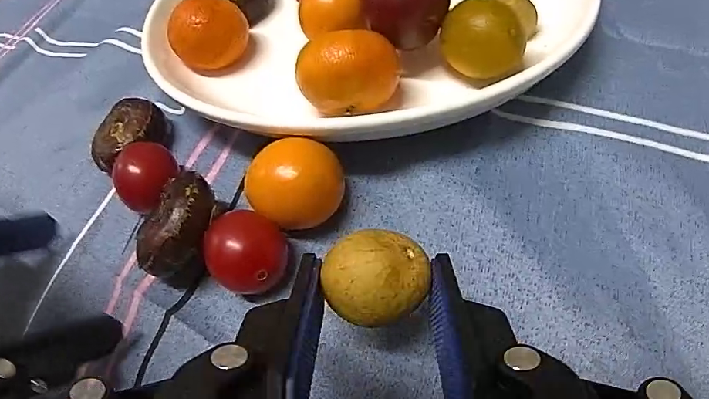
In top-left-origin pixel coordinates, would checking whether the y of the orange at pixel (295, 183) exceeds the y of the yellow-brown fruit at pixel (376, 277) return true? no
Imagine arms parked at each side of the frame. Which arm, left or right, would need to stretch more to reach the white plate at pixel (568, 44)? left
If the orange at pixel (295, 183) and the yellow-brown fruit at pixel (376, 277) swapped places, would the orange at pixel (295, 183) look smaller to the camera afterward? no
